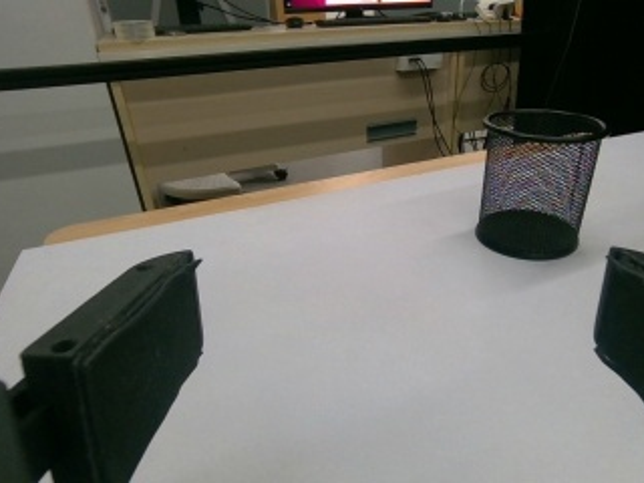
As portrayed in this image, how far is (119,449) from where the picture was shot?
6.7 cm

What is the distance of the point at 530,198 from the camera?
0.31m

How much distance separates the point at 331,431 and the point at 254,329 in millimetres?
94

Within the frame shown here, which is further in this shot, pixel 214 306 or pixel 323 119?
pixel 323 119

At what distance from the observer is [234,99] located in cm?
139.9

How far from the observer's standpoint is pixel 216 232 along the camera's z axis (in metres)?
0.41

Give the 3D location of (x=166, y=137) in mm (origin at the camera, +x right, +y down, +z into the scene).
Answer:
(-478, -320, 1382)

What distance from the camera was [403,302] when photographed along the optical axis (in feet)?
0.97

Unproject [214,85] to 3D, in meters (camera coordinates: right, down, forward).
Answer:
(-0.326, -0.476, 1.356)

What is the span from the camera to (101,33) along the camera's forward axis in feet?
4.28

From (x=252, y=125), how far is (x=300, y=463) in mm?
1371

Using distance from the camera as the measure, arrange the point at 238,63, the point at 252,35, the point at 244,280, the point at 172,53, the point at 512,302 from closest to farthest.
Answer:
1. the point at 512,302
2. the point at 244,280
3. the point at 238,63
4. the point at 172,53
5. the point at 252,35

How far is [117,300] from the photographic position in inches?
2.91

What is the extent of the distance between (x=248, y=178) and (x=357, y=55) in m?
1.21

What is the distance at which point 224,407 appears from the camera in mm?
228

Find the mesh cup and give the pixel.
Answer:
(538, 182)

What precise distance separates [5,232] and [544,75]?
1.70 metres

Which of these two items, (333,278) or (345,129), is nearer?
(333,278)
